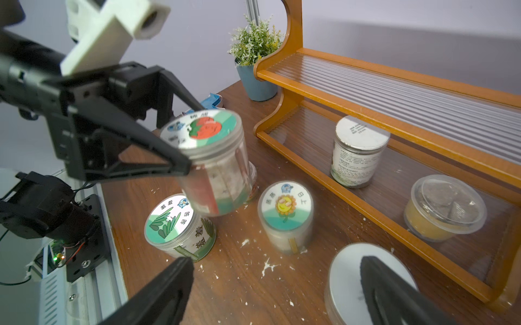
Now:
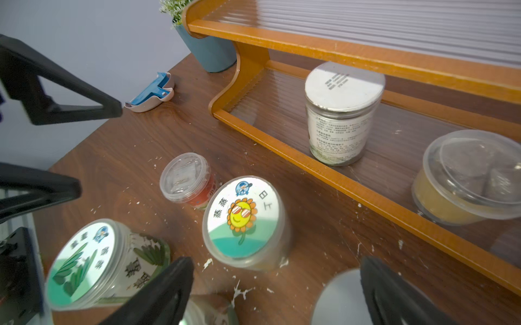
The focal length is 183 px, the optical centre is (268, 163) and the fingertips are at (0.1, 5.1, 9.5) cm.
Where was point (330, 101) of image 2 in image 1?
[352, 141]
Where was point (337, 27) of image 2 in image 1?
[361, 96]
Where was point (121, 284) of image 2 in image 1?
[191, 240]
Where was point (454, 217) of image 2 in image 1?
[430, 233]
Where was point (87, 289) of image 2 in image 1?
[175, 236]
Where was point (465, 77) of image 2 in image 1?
[432, 142]
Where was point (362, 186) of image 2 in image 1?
[368, 204]
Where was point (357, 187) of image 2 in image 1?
[364, 204]
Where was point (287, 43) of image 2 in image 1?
[329, 101]
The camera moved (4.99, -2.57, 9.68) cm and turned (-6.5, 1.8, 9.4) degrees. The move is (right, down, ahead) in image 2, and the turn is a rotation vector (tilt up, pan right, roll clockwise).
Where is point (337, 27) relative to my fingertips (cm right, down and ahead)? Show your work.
Same point in image 1: (361, 96)
Lens distortion: small, but non-square pixels can throw off triangulation
Depth ≈ 19.3 cm
Right of the camera ≈ 7.2 cm
Down from the camera ≈ -13.5 cm
From the fingertips = (right, down, depth) - fingertips = (7.2, -13.5, 19.3) - (0.1, 5.1, 9.5) = (7.1, -18.6, 9.8) cm
Between the fingers? no
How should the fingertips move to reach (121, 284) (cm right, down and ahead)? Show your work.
Same point in image 1: (191, 240)
Lens distortion: small
Without the rotation = (191, 240) rotated by (6.5, -1.8, -9.4) degrees = (199, 229)
Parallax in x = 199 - 121 = 78 px
Pixels from centre = 199 - 268 = -69 px
Depth = (focal length × move right - pixels from centre × move ahead) / parallax = (183 × 4.99 - (-69) × 9.68) / 78 = (913.17 - (-667.92)) / 78 = 1581.09 / 78 = 20.3 cm
Right of the camera ≈ -16.5 cm
Down from the camera ≈ 12.6 cm
From the fingertips = (right, down, depth) - fingertips = (-16.5, 12.6, 20.3) - (0.1, 5.1, 9.5) = (-16.6, 7.5, 10.8) cm
Between the fingers? no
